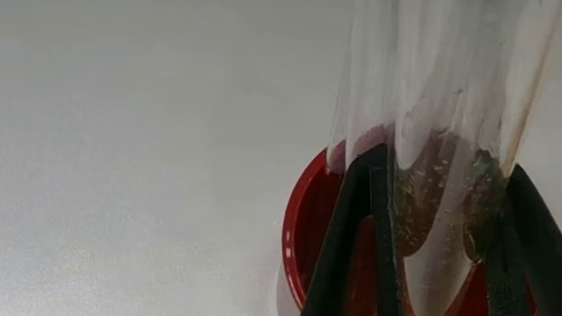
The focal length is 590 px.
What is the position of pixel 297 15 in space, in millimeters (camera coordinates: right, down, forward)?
(10, -76, 320)

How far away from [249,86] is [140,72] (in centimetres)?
5.2

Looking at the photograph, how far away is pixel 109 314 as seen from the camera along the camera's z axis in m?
0.248

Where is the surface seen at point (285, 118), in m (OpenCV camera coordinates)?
(0.004, -0.019, 0.292)

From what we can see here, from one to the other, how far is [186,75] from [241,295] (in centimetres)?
11.4

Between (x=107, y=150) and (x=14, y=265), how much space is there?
0.061m

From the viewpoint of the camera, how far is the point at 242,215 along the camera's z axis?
27.0 centimetres

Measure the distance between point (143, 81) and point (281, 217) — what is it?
0.096m

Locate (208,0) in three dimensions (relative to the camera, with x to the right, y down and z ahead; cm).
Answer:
(-3.6, -8.2, 32.2)

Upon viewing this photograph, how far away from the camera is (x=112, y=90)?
296 millimetres

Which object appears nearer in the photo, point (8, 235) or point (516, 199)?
point (516, 199)

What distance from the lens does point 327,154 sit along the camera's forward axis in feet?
0.584

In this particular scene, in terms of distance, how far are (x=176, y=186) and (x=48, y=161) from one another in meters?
0.056

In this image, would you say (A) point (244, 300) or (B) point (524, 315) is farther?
(A) point (244, 300)

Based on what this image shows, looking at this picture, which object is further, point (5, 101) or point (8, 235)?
point (5, 101)

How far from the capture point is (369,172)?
123 millimetres

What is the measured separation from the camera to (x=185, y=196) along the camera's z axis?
10.75 inches

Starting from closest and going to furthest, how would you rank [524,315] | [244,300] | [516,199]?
1. [524,315]
2. [516,199]
3. [244,300]

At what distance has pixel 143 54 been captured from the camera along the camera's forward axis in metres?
0.306

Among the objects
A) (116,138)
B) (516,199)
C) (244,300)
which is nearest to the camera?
(516,199)

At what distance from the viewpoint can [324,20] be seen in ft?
1.051

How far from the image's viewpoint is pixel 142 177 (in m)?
0.277

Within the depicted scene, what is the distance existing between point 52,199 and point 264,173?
0.297 ft
